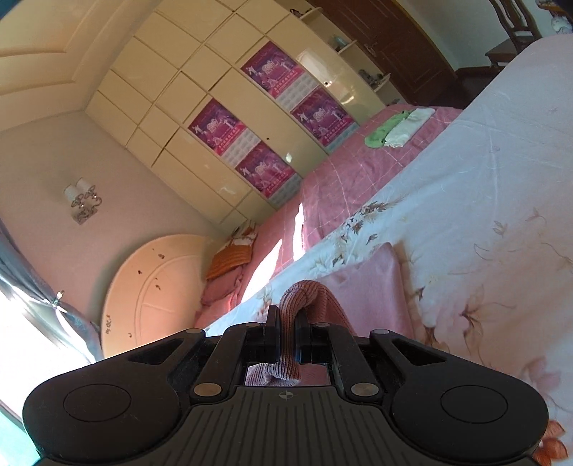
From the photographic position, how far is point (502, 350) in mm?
153

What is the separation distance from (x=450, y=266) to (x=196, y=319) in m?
1.758

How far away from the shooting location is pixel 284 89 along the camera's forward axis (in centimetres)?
209.6

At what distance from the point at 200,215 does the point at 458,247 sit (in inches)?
105.12

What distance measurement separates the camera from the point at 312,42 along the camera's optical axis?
6.074 ft

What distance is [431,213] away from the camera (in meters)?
0.326

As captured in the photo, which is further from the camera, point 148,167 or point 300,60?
point 148,167

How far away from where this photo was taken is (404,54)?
2160 mm

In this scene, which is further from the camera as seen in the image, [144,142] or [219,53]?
[144,142]

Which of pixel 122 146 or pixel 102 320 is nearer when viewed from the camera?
pixel 102 320

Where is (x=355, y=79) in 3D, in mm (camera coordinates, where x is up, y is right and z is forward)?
(1533, 626, 2028)

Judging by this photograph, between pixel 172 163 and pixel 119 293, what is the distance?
60.62 inches

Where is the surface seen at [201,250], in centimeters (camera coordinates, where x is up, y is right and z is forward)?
(-1.6, -75.1, 226.5)

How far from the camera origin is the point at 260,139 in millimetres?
2337

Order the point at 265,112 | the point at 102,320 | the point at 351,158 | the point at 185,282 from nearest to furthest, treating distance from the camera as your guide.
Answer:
the point at 102,320, the point at 351,158, the point at 185,282, the point at 265,112

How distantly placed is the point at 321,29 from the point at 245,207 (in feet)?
6.791

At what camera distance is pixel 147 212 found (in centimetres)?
209.1

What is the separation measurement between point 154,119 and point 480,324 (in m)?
2.815

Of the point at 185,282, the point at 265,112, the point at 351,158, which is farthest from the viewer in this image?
the point at 265,112

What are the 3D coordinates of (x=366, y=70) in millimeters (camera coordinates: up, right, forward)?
(1877, 845, 2286)

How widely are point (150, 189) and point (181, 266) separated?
3.071 ft

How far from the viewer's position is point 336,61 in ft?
6.377

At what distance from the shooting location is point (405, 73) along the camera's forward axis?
2265 millimetres
